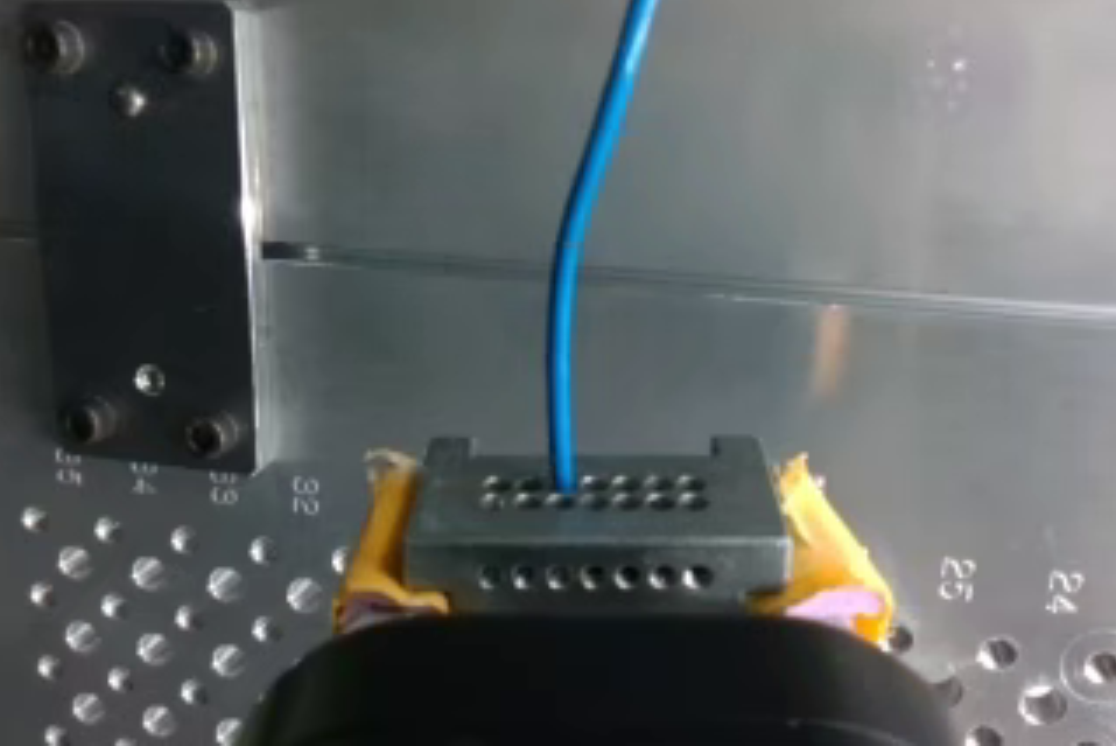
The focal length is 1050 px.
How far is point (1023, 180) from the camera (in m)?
0.189
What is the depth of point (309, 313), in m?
0.227
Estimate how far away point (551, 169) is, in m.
0.207
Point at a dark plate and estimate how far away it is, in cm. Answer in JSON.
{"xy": [145, 229], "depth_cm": 22.5}
